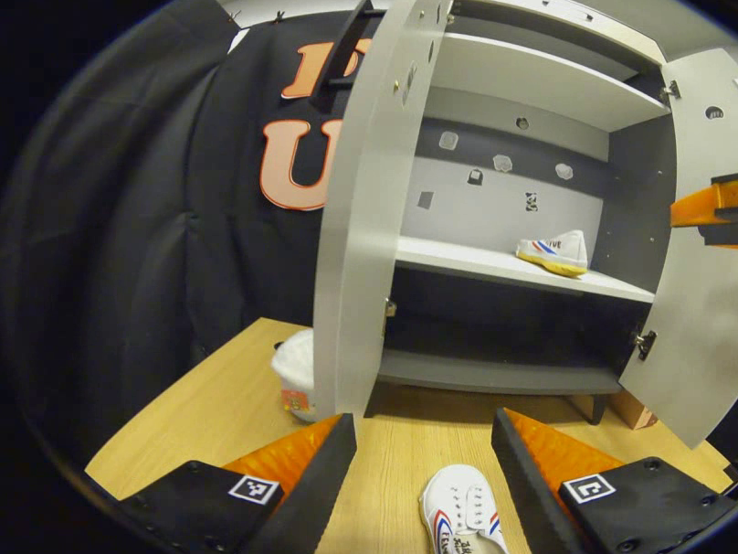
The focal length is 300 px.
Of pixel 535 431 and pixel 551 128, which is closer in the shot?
pixel 535 431

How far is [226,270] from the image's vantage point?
0.849 meters

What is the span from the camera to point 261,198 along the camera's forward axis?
0.800 metres

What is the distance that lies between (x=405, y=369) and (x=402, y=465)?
0.177 meters

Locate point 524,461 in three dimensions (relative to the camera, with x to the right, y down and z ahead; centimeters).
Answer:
(5.6, 8.1, 7.9)

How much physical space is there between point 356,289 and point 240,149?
2.861 ft

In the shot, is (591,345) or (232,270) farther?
(232,270)

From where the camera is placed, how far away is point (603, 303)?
0.493m

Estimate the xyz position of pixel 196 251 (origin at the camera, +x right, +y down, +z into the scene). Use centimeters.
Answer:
(-53.8, -8.9, 79.0)

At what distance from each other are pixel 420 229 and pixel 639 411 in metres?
0.680

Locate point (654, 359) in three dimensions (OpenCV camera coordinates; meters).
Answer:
(0.451, 0.154, 0.282)

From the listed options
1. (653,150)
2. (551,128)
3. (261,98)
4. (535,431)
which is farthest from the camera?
(261,98)

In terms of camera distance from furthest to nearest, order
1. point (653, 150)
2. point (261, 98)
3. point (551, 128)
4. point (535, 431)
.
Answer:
1. point (261, 98)
2. point (551, 128)
3. point (653, 150)
4. point (535, 431)

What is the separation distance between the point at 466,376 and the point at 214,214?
2.790 feet

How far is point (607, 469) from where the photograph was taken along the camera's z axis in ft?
0.179

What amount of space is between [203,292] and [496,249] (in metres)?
0.850

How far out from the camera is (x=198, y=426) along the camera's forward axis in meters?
0.377

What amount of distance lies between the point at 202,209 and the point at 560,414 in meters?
1.122

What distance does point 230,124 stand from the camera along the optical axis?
770mm

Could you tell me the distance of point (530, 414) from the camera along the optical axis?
1.514ft

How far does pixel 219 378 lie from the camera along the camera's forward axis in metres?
0.532

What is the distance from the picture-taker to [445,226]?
63.0cm

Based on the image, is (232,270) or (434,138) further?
(232,270)
